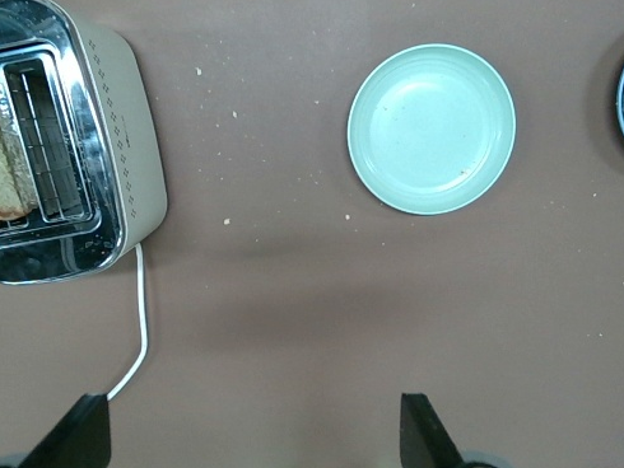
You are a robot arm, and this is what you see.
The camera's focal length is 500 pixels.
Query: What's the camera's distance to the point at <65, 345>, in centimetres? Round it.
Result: roughly 65 cm
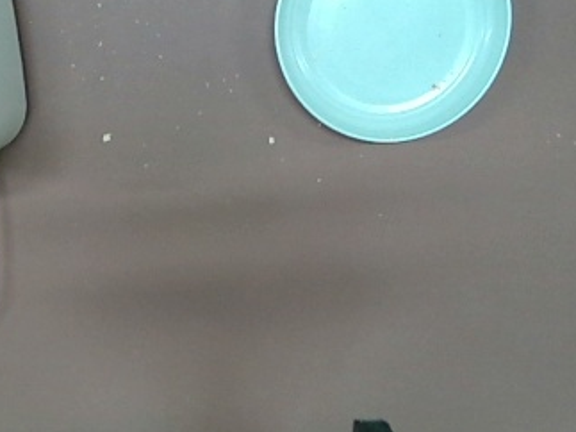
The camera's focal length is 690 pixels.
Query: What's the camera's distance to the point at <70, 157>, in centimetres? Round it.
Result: roughly 62 cm
